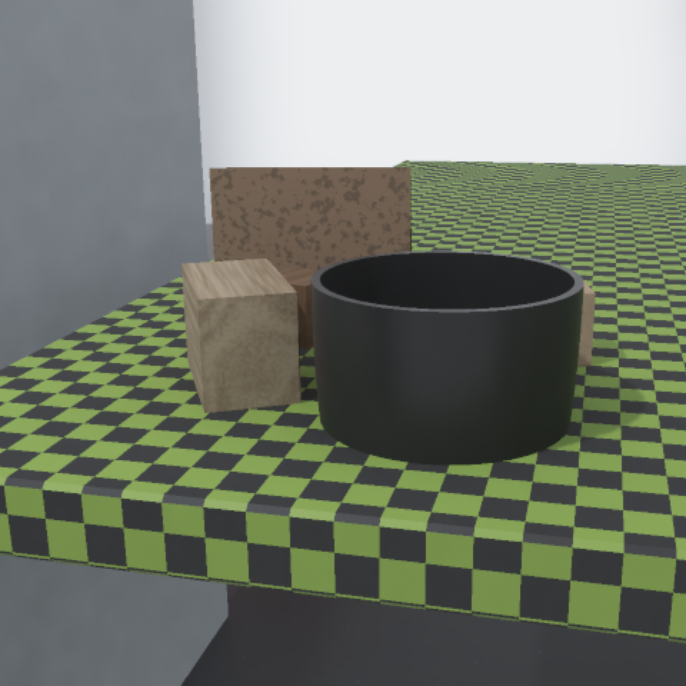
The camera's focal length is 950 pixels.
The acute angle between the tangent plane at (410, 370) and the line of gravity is 1°.
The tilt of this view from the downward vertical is 73°.
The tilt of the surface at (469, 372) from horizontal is 89°.
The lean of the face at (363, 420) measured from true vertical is 4°.
